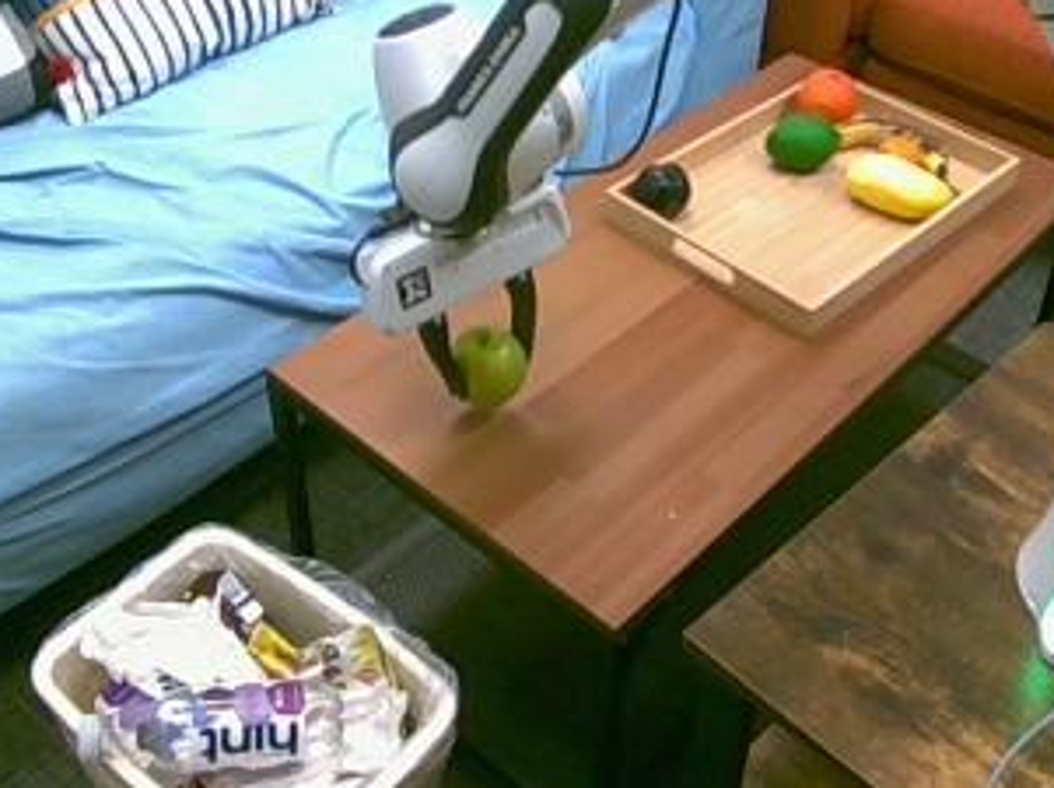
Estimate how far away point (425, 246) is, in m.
1.174
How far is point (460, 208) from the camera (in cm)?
102.3
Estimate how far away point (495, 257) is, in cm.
122.1
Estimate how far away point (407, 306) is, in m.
1.181
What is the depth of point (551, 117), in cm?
106.7
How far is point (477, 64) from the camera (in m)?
0.974
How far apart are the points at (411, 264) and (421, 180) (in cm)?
16.8
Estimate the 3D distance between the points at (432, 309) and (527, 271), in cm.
10.4
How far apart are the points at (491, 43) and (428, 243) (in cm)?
26.3
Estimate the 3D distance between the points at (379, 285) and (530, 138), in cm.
20.7
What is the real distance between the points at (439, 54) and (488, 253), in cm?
20.1
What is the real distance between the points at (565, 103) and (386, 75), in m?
0.148
